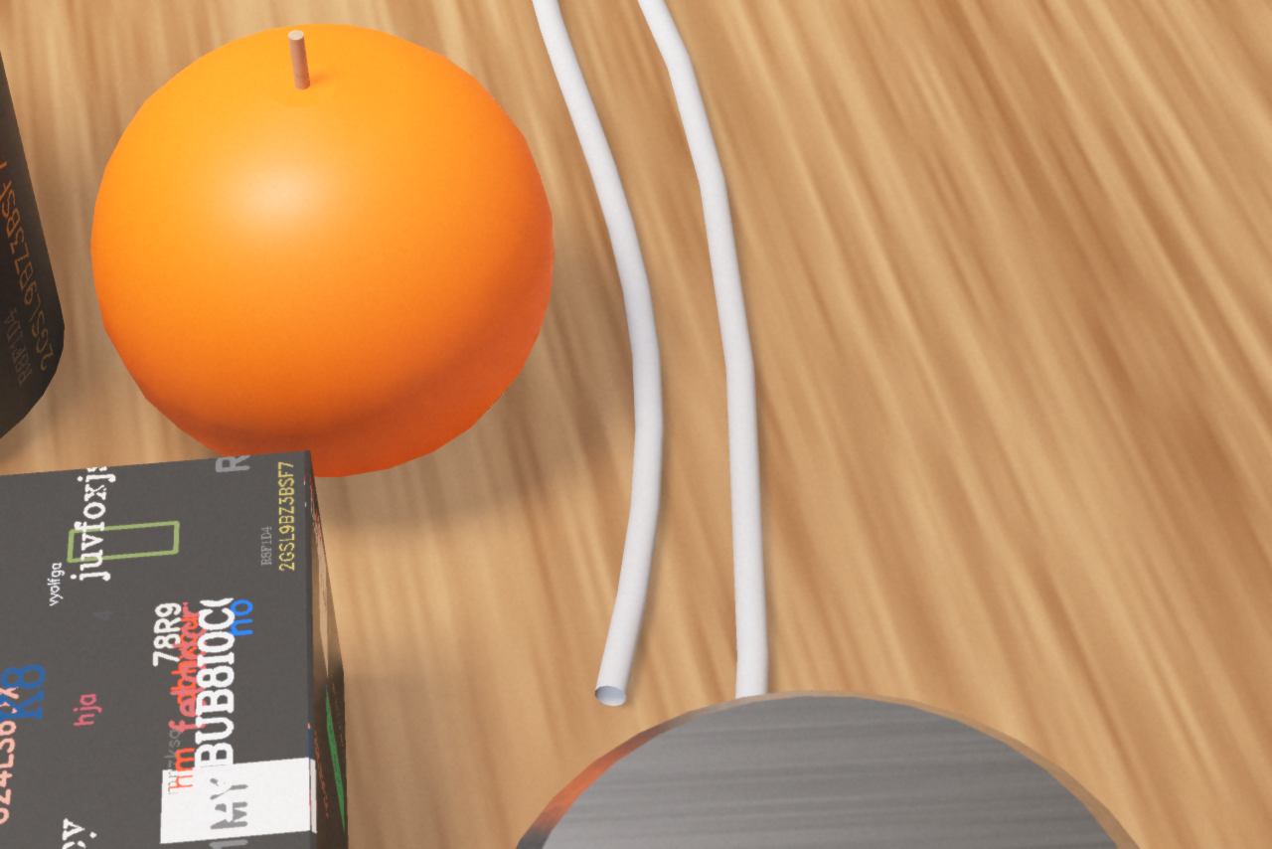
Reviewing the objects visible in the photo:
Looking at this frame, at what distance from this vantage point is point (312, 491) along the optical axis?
0.396m

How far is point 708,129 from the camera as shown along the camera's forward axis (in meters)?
0.526

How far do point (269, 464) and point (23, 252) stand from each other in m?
0.088

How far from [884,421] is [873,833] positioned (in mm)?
201

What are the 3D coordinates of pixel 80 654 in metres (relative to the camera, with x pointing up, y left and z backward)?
(-0.032, 0.078, -0.370)

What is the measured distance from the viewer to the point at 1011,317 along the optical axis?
49.4 centimetres

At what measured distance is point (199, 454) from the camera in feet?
1.551

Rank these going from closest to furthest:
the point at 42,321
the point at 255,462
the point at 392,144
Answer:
the point at 255,462, the point at 392,144, the point at 42,321

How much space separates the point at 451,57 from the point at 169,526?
0.625 feet

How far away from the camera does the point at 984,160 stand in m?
0.526

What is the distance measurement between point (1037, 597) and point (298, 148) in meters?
0.144

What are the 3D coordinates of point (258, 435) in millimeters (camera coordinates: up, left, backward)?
(-2, 62, -434)

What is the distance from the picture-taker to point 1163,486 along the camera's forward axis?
46.4 cm

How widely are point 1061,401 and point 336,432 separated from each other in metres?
0.135

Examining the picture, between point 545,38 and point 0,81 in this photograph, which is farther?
point 545,38

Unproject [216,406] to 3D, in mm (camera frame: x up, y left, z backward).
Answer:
(3, 69, -431)

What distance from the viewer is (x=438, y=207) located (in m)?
0.424

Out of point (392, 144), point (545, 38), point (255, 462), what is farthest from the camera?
point (545, 38)

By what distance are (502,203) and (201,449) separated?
80 millimetres

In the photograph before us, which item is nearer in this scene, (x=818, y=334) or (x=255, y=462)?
(x=255, y=462)

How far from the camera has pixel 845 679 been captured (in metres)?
0.435

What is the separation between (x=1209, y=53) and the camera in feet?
1.799
